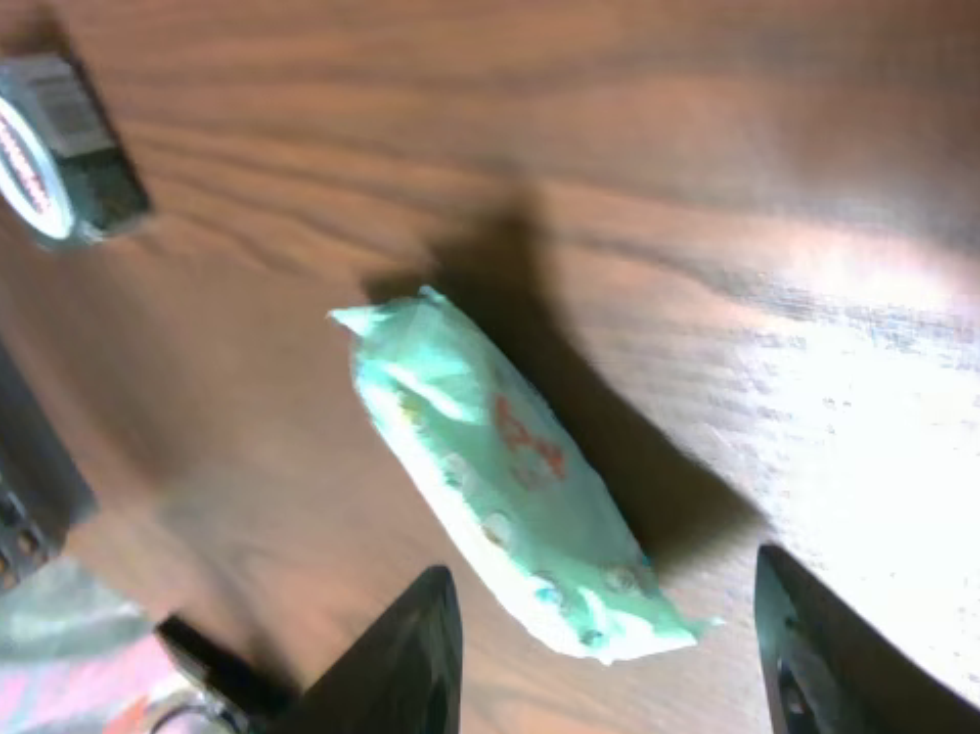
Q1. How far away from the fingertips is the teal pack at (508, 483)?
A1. Approx. 2.4 in.

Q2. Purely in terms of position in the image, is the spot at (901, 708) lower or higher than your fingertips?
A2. Lower.

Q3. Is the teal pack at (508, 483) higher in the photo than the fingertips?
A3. Yes.

